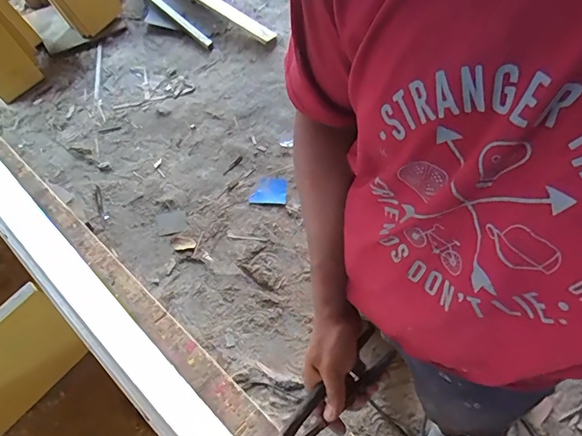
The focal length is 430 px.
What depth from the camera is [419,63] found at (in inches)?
10.28

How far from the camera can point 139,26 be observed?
2.110 meters

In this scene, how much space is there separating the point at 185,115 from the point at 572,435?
5.898 ft

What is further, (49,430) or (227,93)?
(227,93)

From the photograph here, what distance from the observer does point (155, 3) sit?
87.39 inches

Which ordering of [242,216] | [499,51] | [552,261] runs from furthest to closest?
[242,216]
[552,261]
[499,51]

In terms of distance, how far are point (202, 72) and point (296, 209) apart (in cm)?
81.8

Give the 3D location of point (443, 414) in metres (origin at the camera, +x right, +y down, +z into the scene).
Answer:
(0.252, 0.325, 0.711)

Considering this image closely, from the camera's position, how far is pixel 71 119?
1882 millimetres

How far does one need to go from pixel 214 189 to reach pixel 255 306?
0.518 meters

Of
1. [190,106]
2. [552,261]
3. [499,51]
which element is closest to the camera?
[499,51]

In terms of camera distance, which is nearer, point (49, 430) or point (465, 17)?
point (465, 17)

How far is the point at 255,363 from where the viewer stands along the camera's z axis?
1.418m

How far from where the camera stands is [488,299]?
12.51 inches

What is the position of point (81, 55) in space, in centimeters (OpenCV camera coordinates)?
(-99.6, -77.3, 204.5)

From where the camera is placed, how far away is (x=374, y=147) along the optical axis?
338 millimetres

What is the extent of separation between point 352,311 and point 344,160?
18.2 centimetres

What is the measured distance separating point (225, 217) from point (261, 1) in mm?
1193

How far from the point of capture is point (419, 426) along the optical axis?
1325 mm

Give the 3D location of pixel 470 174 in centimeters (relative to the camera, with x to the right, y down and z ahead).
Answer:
(11.6, -2.8, 28.1)

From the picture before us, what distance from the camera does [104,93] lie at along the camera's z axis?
1946 mm

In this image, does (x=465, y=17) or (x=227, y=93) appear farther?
(x=227, y=93)

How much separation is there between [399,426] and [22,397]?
43.78 inches
